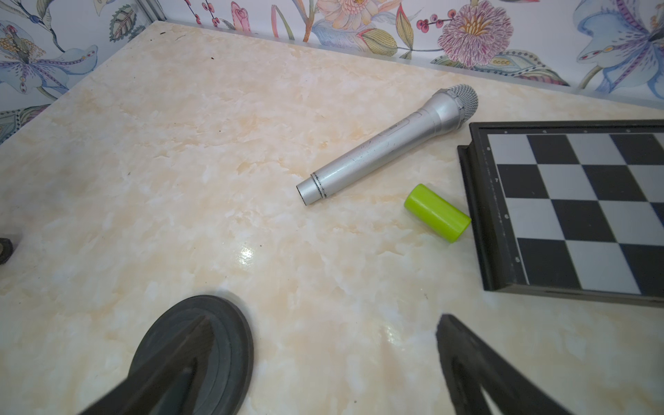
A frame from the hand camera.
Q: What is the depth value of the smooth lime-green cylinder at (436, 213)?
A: ~235 mm
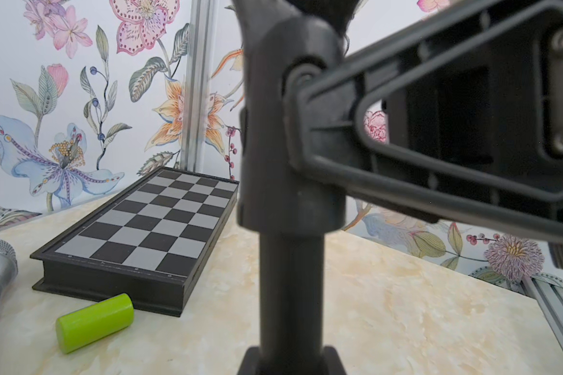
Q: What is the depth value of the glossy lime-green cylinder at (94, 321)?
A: ~290 mm
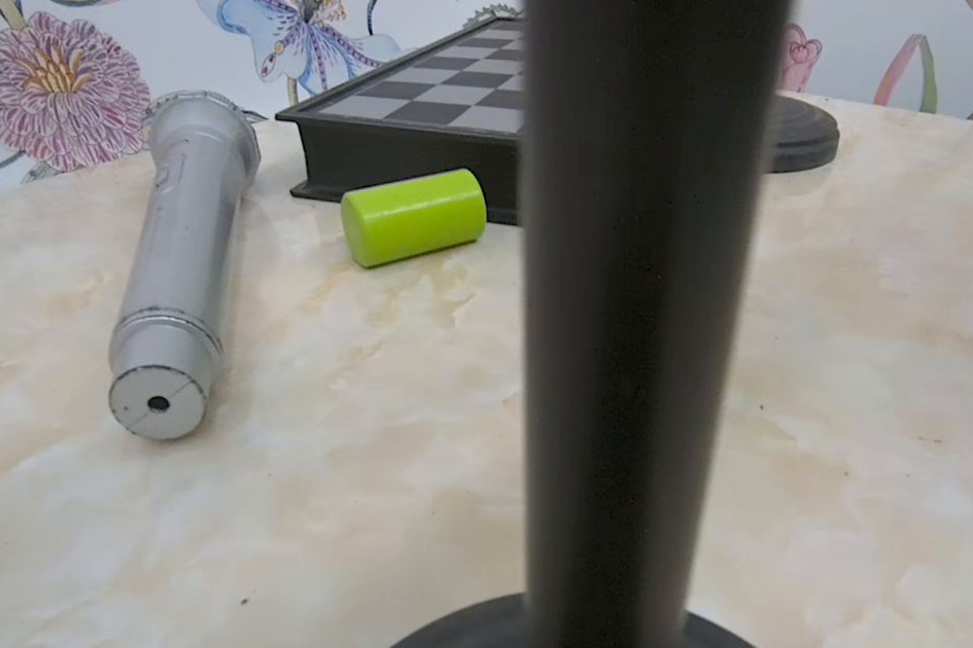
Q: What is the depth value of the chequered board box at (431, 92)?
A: ~393 mm
